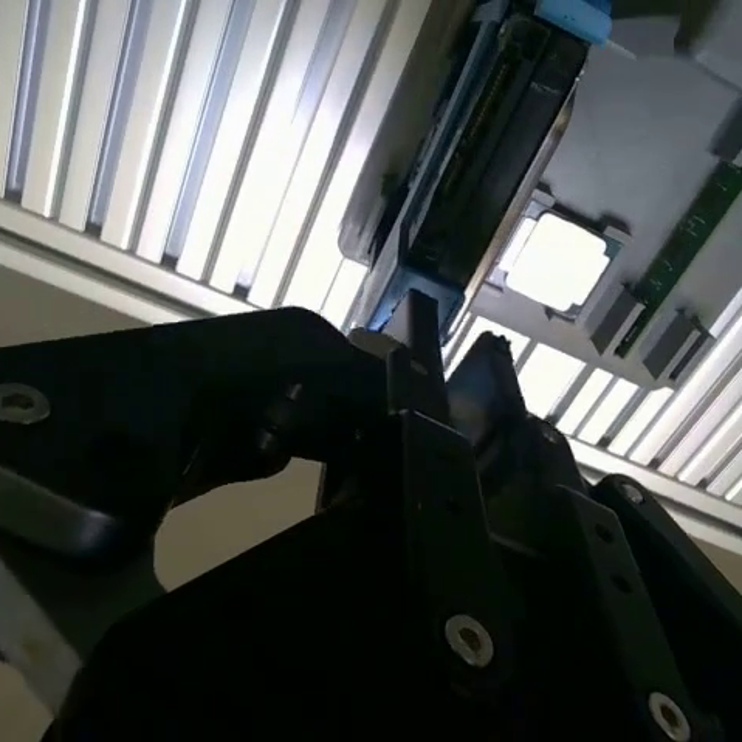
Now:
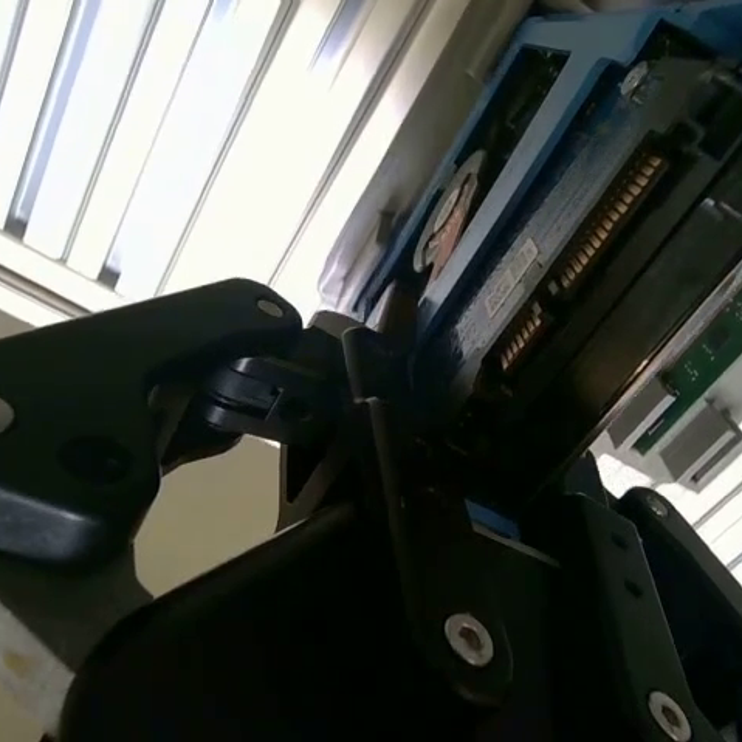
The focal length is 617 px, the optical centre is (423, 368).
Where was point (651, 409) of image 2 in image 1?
[625, 318]
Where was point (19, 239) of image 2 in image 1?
[96, 238]
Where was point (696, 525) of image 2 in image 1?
[686, 425]
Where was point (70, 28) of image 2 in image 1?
[123, 59]
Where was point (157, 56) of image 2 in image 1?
[192, 72]
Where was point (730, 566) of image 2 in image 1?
[723, 460]
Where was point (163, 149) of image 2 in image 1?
[203, 146]
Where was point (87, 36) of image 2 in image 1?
[137, 63]
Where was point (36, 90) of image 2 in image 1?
[101, 112]
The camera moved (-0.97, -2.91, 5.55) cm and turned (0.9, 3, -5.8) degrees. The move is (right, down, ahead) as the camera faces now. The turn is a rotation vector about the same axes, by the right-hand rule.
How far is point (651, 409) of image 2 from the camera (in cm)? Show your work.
Same point in image 1: (625, 318)
Lens distortion: small
With the camera's turn undone = (625, 318) rotated by (-0.9, -3, 5.8) degrees = (593, 347)
Parallax in y = 347 − 409 = -62 px
Pixels from centre = 347 − 368 = -21 px
Depth = (focal length × move down − pixels from centre × move ahead) ÷ parallax = (617 × (-2.91) − (-21) × 5.55) ÷ (-62) = (-1795.47 − (-116.55)) ÷ (-62) = -1678.92 ÷ (-62) = 27.1 cm
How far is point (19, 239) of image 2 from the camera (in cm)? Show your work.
Same point in image 1: (96, 238)
Lens distortion: small
With the camera's turn undone = (96, 238) rotated by (-0.9, -3, 5.8) degrees = (70, 210)
Parallax in x = 70 − 19 = 51 px
Pixels from centre = 70 − 423 = -353 px
Depth = (focal length × move right − pixels from centre × move ahead) ÷ parallax = (617 × (-0.97) − (-353) × 5.55) ÷ 51 = (-598.49 − (-1959.15)) ÷ 51 = 1360.66 ÷ 51 = 26.7 cm
